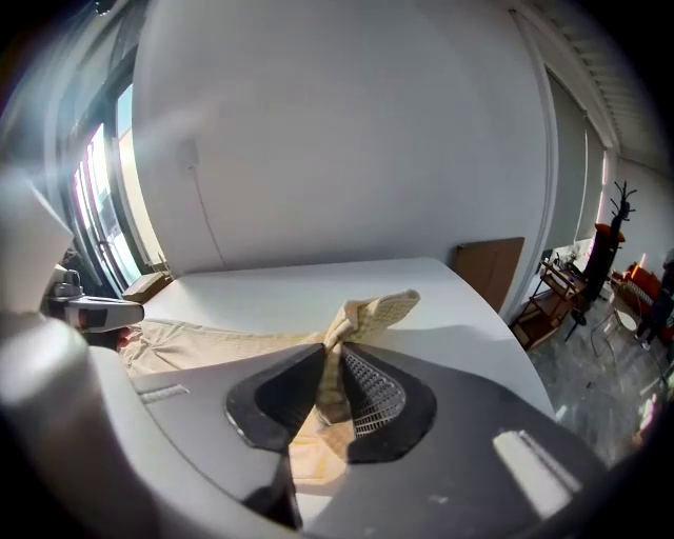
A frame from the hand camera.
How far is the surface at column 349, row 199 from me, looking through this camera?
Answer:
21.2 inches, roughly.
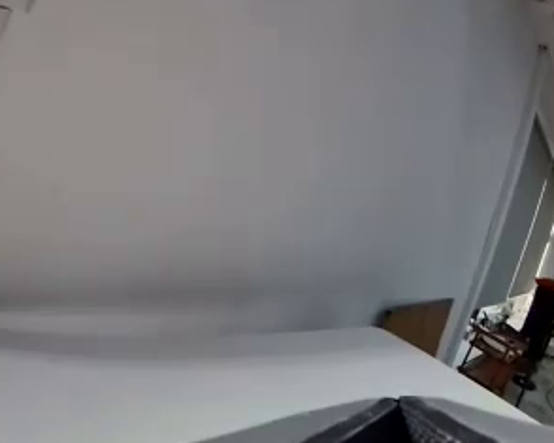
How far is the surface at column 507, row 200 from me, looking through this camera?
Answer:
49.8 inches, roughly.
